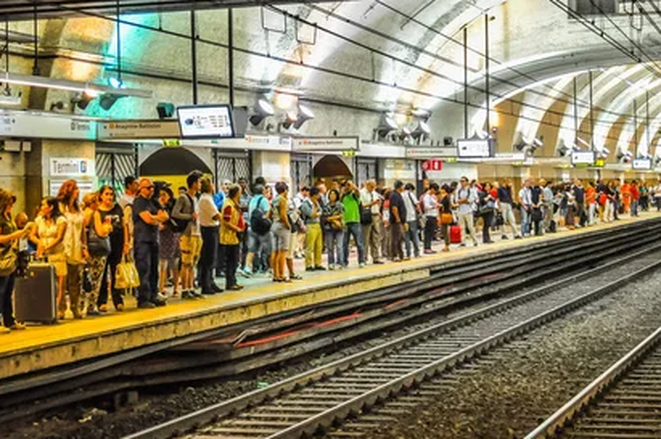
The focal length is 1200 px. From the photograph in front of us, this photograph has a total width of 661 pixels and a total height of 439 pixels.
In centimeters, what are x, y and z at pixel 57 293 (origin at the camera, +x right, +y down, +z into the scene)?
(-292, 79, 1276)

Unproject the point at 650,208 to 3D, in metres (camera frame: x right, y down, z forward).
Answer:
(18.59, -0.65, 69.73)

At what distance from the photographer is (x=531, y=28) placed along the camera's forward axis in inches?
1496

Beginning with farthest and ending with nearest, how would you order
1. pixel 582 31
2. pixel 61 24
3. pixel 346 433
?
1. pixel 582 31
2. pixel 61 24
3. pixel 346 433

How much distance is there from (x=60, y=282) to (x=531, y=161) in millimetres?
30344

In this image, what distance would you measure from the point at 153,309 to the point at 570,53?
1047 inches

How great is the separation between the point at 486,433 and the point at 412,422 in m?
0.87

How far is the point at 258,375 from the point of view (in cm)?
1414

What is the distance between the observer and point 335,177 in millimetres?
30595

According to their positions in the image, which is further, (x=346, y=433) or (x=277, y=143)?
(x=277, y=143)

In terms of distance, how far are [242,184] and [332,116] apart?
9.73m

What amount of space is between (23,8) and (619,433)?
10393 millimetres

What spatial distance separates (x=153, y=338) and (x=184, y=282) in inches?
117

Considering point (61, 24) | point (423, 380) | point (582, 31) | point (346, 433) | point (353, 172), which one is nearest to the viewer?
point (346, 433)

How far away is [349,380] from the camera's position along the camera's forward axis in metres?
13.2

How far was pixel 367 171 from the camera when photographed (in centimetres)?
3292

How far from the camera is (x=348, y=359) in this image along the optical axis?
14.3 m

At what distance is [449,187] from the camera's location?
27.5 metres

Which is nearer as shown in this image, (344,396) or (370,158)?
(344,396)

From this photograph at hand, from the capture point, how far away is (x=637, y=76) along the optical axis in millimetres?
53054

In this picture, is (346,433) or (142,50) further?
(142,50)

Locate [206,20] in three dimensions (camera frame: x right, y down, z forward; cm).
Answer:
(-240, -387, 2323)

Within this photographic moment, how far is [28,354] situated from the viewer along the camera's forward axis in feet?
34.6
